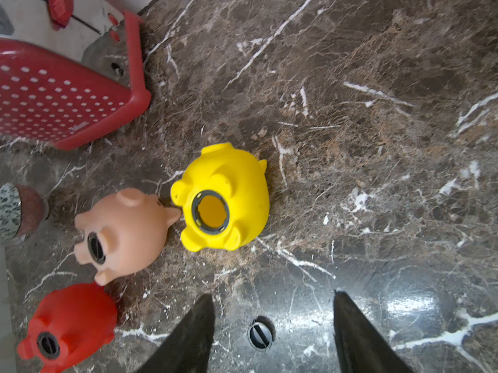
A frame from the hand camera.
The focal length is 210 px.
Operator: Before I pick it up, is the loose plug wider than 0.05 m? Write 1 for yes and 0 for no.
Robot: 0
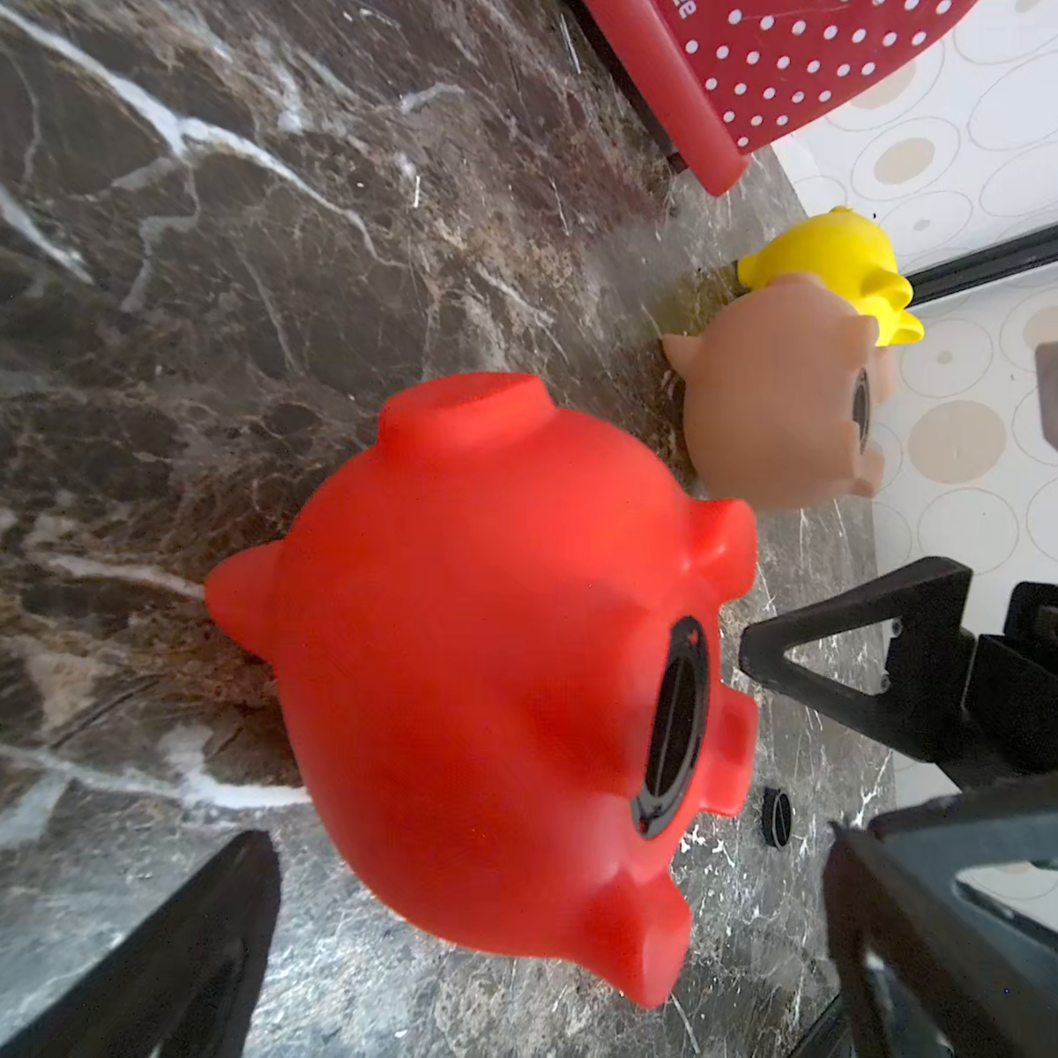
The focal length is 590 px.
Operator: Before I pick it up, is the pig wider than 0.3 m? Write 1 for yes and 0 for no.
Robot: 0
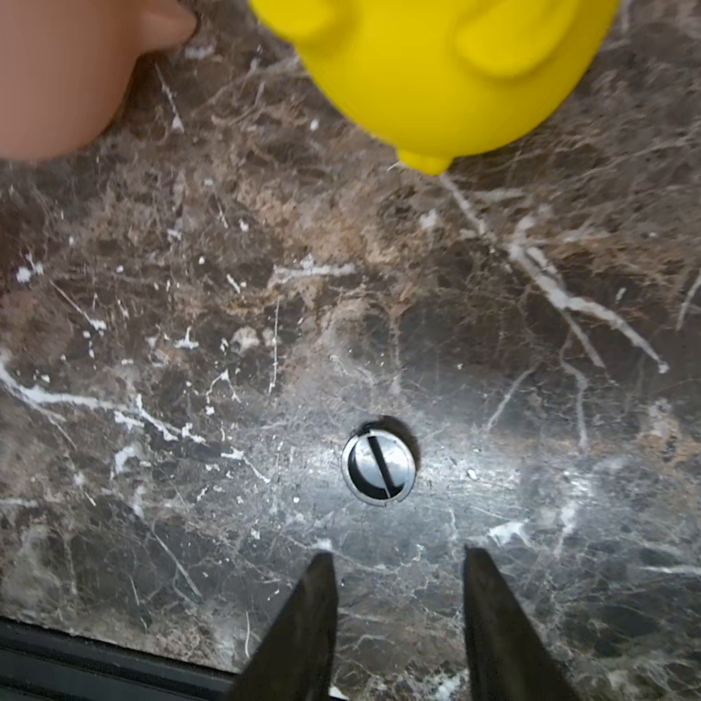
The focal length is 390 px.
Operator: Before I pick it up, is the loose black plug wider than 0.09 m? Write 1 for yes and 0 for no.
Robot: 0
